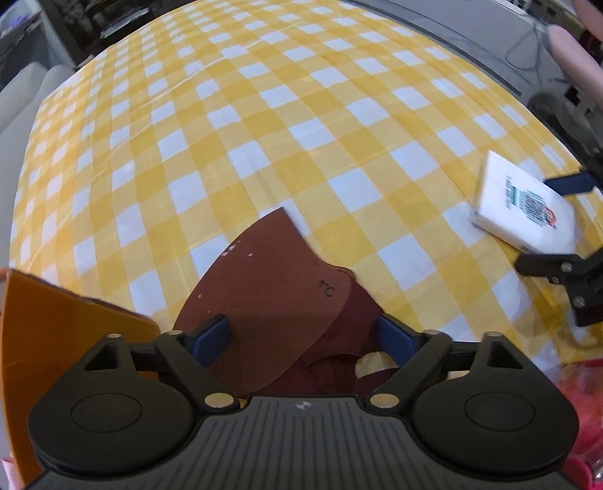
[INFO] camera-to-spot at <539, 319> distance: 14cm
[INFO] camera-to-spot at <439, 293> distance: 16cm
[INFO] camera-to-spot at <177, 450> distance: 4cm
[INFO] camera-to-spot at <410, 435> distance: 5cm
